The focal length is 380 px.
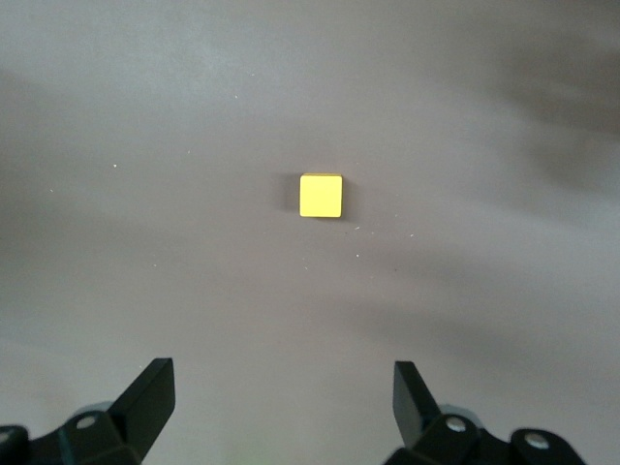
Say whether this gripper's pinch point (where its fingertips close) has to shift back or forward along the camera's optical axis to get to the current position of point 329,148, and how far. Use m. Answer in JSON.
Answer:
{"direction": "forward", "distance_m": 0.324}

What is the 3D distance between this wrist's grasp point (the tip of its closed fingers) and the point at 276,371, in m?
0.434

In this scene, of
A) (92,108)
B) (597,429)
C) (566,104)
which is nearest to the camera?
(566,104)

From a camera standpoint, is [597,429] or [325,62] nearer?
[325,62]

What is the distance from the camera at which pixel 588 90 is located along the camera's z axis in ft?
1.479

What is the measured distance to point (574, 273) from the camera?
50.4 cm

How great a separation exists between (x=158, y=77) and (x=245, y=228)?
22.4 cm

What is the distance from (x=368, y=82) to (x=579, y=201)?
31.3cm

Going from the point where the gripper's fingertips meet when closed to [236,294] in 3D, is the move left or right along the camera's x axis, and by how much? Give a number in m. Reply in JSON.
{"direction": "left", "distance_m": 0.099}

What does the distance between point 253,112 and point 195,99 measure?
0.078 m

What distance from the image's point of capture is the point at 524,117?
463 mm

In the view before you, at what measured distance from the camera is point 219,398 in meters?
0.587

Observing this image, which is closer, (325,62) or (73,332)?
(325,62)

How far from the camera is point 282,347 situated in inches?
22.00

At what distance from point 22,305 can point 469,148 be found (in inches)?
27.08

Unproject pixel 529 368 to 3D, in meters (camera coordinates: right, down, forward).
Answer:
(0.316, 0.196, 0.541)

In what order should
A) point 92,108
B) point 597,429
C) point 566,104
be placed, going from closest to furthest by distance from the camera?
1. point 566,104
2. point 92,108
3. point 597,429

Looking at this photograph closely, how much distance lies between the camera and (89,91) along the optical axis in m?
0.489

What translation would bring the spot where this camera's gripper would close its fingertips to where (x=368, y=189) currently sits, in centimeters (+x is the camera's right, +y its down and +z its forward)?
(8.5, -11.9, 33.3)

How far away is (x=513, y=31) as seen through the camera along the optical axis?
17.38 inches

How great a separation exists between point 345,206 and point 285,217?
0.083 metres

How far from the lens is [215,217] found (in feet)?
1.701

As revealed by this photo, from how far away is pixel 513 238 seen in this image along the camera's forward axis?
499mm

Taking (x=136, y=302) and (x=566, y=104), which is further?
(x=136, y=302)

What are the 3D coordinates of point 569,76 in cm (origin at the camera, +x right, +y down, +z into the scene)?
(31.0, -19.1, 44.9)

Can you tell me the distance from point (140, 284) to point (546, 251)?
1.876ft

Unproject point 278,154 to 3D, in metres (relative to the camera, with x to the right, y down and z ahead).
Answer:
(-0.045, -0.105, 0.493)
